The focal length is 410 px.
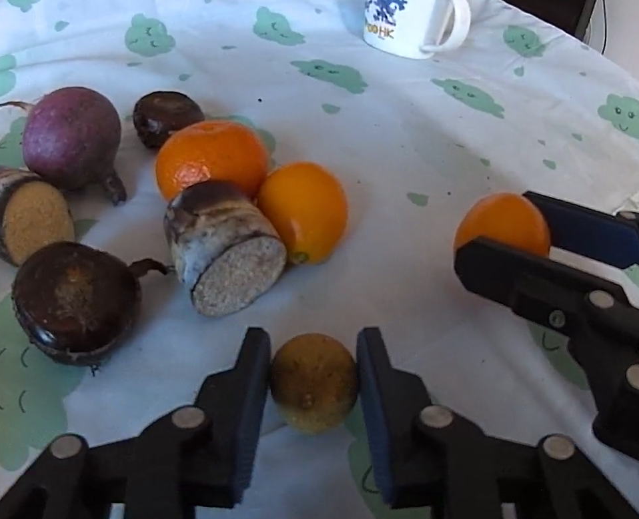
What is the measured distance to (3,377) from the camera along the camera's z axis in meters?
0.107

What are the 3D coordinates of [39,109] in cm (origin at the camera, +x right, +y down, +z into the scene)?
(-12.1, -6.3, 13.7)

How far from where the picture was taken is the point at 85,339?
0.105m

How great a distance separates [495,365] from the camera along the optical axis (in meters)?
0.139

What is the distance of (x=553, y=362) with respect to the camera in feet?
0.465

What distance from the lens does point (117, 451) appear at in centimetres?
7.1

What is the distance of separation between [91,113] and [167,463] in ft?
0.479

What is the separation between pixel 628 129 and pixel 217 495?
40.6 centimetres

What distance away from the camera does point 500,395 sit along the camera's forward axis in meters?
0.131

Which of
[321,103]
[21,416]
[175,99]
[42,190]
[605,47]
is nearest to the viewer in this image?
[21,416]

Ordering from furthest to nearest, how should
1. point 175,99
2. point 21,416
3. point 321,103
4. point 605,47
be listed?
point 605,47
point 321,103
point 175,99
point 21,416

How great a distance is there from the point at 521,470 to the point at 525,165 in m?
0.225

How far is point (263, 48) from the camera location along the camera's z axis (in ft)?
1.024

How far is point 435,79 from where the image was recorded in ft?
1.032

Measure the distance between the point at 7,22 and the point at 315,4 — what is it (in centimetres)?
31.1

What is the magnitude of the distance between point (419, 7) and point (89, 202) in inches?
12.13

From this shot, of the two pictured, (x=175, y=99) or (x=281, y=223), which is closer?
(x=281, y=223)

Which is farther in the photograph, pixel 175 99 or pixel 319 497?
pixel 175 99

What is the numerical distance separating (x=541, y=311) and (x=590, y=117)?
0.312 m

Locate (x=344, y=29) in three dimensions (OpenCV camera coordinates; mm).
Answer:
(27, -238, 375)

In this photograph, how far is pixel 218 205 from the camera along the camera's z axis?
129mm

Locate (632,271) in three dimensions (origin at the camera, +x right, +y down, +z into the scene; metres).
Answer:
(0.185, 0.010, 0.189)
